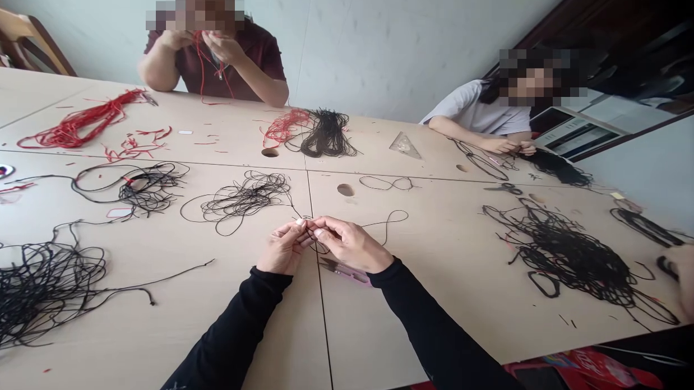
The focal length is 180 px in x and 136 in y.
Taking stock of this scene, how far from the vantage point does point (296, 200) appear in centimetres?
39.6

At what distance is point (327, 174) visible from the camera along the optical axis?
1.616 feet

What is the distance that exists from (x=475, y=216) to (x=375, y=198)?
0.296 meters

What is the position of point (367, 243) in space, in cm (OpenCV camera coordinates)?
(2.4, 8.6, 25.1)

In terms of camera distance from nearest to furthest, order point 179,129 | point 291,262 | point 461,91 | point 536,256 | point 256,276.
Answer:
point 256,276 < point 291,262 < point 179,129 < point 536,256 < point 461,91

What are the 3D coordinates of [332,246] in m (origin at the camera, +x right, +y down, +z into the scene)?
(-0.023, 0.095, 0.251)

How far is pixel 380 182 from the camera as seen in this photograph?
545mm

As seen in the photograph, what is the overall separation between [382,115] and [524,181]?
62.83 inches

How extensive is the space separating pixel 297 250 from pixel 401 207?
12.31 inches

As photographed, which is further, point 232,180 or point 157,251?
point 232,180

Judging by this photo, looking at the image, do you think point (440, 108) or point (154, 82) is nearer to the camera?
point (154, 82)

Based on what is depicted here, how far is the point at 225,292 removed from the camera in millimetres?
238

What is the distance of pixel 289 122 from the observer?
0.627m

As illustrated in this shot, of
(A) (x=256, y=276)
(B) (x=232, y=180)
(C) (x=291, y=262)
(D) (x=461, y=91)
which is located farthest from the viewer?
(D) (x=461, y=91)

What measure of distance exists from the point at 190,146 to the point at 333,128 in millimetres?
491

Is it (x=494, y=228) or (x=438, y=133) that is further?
(x=438, y=133)

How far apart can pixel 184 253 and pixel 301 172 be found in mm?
336

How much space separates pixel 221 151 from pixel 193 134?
125 mm

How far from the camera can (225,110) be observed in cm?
54.8

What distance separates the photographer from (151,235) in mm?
242

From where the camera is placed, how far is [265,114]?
610 millimetres

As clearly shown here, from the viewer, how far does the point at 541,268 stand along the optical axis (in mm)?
517

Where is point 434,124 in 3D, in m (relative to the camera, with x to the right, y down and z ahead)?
(0.410, -0.462, 0.969)
